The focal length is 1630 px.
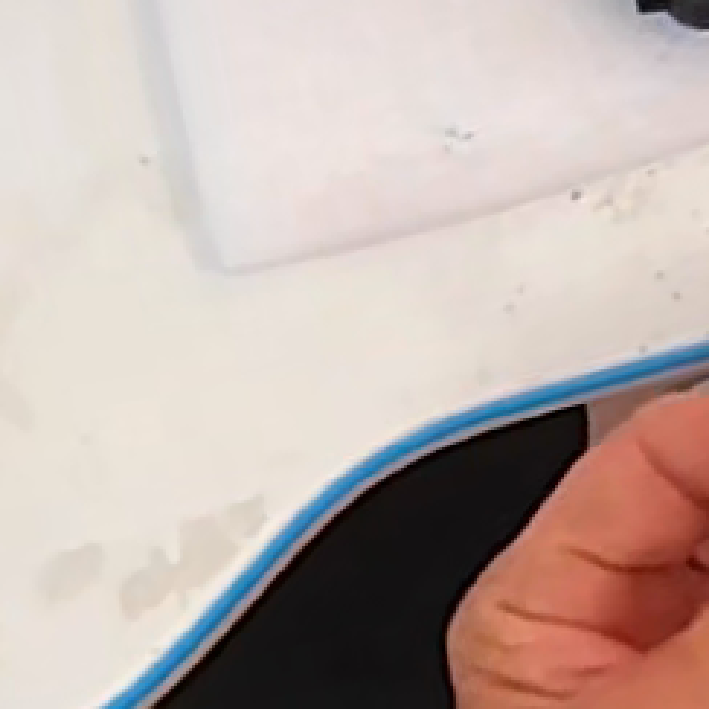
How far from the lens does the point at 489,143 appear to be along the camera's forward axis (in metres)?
0.329

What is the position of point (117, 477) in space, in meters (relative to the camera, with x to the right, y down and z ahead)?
(-0.046, 0.024, 0.328)

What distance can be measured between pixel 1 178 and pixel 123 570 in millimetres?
87

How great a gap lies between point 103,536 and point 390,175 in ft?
0.294

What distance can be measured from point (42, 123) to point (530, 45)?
0.105 m

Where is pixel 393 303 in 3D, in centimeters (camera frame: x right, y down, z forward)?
(0.8, -1.0, 32.9)

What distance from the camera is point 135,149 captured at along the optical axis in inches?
13.41

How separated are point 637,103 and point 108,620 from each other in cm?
14.5

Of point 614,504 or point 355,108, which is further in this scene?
point 355,108

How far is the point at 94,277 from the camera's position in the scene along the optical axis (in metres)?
0.337

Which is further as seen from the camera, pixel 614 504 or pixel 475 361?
pixel 475 361

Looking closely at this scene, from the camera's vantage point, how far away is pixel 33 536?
32.8 centimetres

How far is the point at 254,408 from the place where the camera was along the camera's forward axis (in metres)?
0.327

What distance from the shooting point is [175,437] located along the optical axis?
0.328m

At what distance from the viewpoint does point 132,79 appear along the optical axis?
1.130 feet

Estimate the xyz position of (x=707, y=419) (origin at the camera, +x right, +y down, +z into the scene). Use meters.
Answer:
(0.057, 0.011, 0.266)

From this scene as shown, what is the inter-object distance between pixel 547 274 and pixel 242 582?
85 mm

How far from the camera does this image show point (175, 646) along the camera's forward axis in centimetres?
32.3

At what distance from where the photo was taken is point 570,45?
0.327 metres

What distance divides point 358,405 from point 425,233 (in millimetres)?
37
